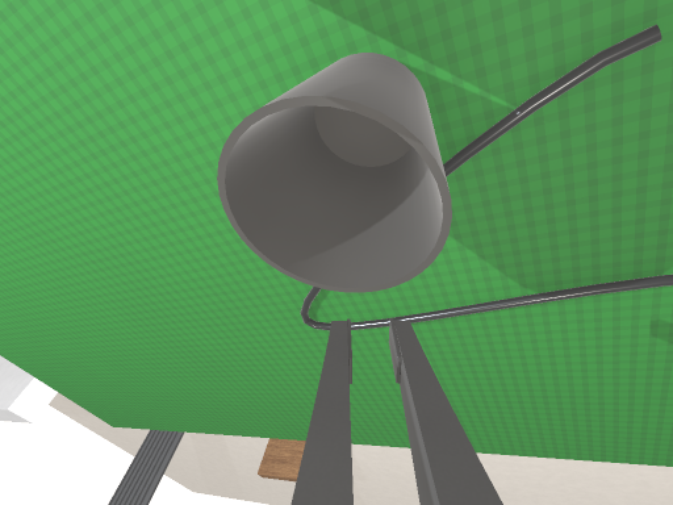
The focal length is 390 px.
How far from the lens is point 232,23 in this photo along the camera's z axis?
18.4 centimetres

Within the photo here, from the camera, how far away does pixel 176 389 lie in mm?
525

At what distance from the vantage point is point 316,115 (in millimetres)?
202

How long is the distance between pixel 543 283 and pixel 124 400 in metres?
0.622

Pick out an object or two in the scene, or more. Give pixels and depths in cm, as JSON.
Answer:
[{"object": "cup", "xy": [341, 178], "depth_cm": 20.9}]

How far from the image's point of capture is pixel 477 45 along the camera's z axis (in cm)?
16.7

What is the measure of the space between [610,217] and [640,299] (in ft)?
0.232

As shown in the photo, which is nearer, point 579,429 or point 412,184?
point 412,184

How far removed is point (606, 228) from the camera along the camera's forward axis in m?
0.212

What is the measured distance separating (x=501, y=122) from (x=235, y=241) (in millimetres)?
193

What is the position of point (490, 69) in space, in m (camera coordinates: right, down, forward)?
(0.068, -0.081, 0.172)

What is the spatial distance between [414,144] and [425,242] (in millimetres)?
47

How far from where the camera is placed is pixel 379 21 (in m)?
0.169

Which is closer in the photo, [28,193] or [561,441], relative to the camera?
[28,193]

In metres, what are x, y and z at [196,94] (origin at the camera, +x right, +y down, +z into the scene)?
(-0.077, -0.087, 0.214)

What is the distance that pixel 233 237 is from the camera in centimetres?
28.8

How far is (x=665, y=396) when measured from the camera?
0.298 meters

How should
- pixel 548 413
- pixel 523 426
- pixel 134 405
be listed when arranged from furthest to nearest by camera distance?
pixel 134 405
pixel 523 426
pixel 548 413
